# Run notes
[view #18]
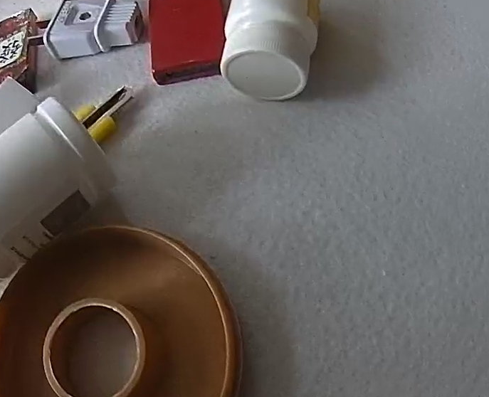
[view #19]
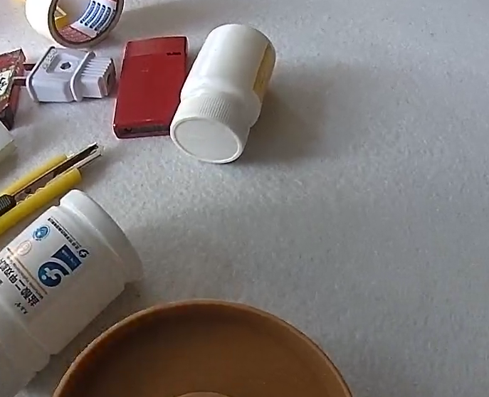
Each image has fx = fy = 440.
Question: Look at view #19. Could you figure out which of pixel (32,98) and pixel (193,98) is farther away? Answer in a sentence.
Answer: I'd go with pixel (32,98).

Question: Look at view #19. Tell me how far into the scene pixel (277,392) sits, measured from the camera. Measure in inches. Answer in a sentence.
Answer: It's about 4.0 in away.

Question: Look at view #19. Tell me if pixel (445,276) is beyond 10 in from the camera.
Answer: no

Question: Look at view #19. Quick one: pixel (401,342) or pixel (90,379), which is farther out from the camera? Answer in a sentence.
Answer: The farther one is pixel (401,342).

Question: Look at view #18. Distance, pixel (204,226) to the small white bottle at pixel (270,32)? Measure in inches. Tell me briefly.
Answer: Looks like 3.3 in.

